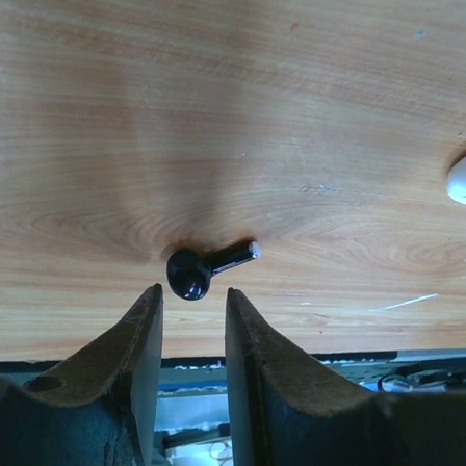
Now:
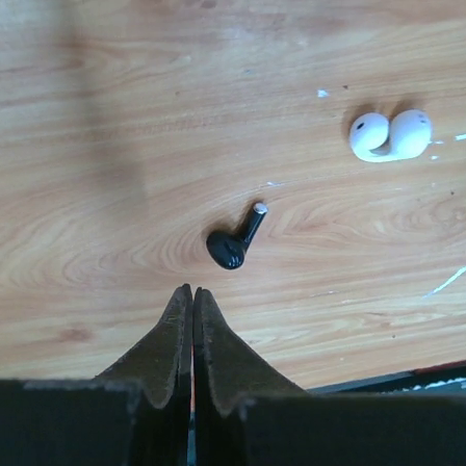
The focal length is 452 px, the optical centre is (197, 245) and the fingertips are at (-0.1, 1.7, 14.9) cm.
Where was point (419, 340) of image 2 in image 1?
[338, 337]
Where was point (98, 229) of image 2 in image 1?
[46, 182]
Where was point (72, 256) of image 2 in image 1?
out of view
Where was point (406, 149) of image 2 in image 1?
out of view
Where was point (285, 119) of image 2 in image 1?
[405, 118]
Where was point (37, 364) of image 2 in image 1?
out of view
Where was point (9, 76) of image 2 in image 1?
out of view
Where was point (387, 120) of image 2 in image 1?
out of view
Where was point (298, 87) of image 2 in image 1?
[458, 83]
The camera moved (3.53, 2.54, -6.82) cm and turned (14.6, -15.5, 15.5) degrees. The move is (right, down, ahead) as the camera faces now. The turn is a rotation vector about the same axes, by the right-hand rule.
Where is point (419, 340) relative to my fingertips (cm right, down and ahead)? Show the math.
Same point in image 1: (338, 337)
Lens distortion: small
Without the rotation = (338, 337) rotated by (-14.6, 15.5, -15.5) degrees = (552, 418)
Shift in x = 552 - 419 = 133 px
Pixels from centre = 552 - 197 = 355 px
Depth = (focal length * move right - pixels from centre * move ahead) / shift = (452 * 3.53 - 355 * (-6.82)) / 133 = (1595.56 - (-2421.1)) / 133 = 4016.66 / 133 = 30.2 cm
Right of the camera: about 15.0 cm
Down from the camera: about 6.4 cm
From the fingertips = (right, down, depth) - fingertips = (15.0, 6.4, 30.2) - (-0.1, 1.7, 14.9) = (15.1, 4.7, 15.3) cm
Between the fingers? no
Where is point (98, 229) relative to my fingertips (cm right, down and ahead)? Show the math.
Same point in image 1: (46, 182)
Lens distortion: small
Without the rotation = (46, 182) rotated by (-14.6, 15.5, -15.5) degrees = (177, 322)
Shift in y = 322 - 229 = 93 px
Pixels from centre = 322 - 245 = 77 px
Depth = (focal length * move down - pixels from centre * move ahead) / shift = (452 * 2.54 - 77 * (-6.82)) / 93 = (1148.08 - (-525.14)) / 93 = 1673.22 / 93 = 18.0 cm
Right of the camera = (x - centre x) * depth / focal length = (98 - 197) * 18.0 / 452 = -3.9 cm
Down from the camera = (y - centre y) * depth / focal length = (229 - 245) * 18.0 / 452 = -0.6 cm
From the fingertips = (right, down, depth) - fingertips = (-3.9, -0.6, 18.0) - (-0.1, 1.7, 14.9) = (-3.8, -2.3, 3.1) cm
Between the fingers? no
